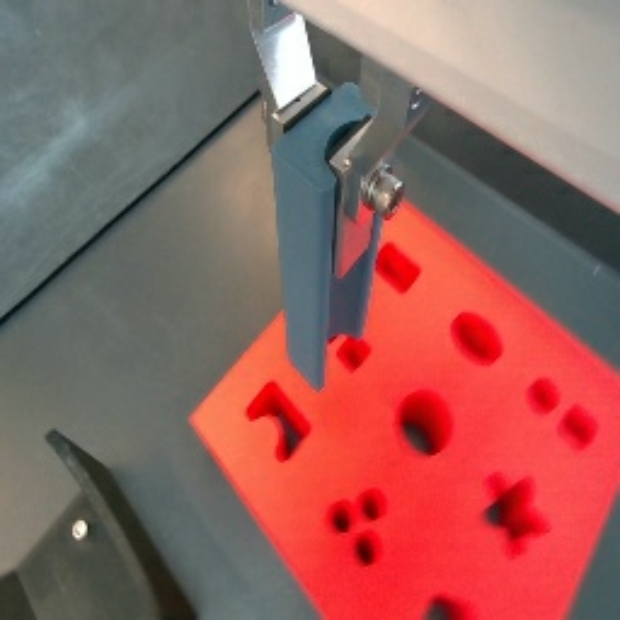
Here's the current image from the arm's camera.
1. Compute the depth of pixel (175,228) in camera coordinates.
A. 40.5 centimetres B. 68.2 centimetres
A
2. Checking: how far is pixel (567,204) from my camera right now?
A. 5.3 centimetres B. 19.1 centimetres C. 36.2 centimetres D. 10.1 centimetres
C
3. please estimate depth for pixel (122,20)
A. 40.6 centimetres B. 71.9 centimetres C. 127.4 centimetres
A
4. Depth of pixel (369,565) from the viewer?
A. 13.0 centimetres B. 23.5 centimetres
B
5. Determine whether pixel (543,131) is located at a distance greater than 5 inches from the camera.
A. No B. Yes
A
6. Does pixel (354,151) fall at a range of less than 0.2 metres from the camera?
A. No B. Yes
B
